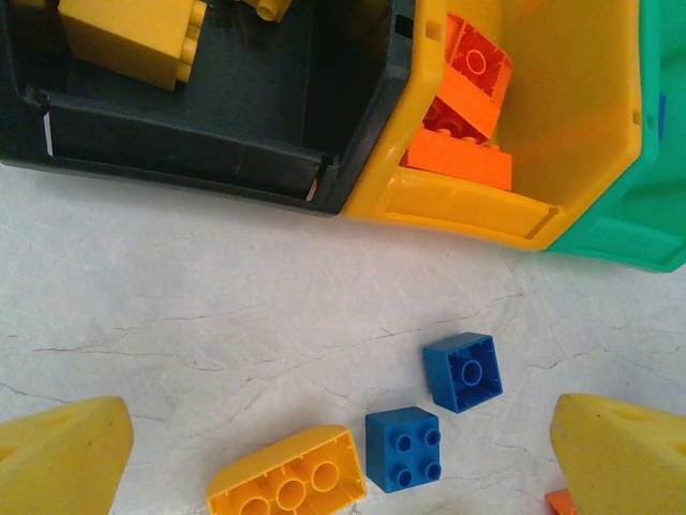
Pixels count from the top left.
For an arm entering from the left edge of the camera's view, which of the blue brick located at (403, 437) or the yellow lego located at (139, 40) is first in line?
The yellow lego.

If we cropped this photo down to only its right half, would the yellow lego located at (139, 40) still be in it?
No.

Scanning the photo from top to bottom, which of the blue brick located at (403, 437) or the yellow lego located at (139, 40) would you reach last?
The blue brick.

